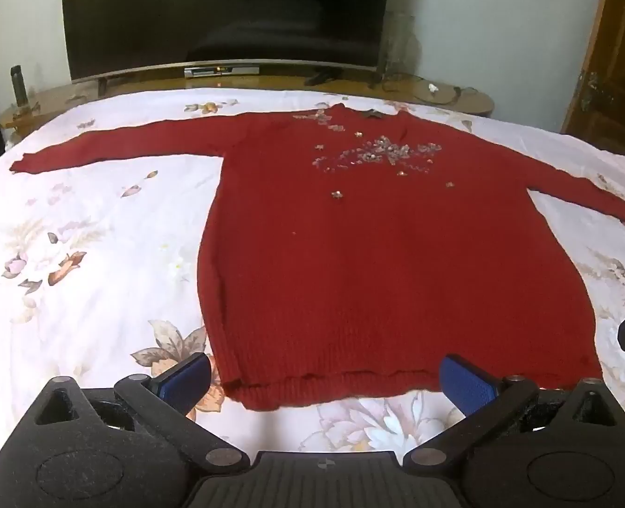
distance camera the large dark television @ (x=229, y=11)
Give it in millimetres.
910 millimetres
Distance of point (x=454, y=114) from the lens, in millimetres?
688 millimetres
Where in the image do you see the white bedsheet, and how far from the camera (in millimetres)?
(x=75, y=240), 305 millimetres
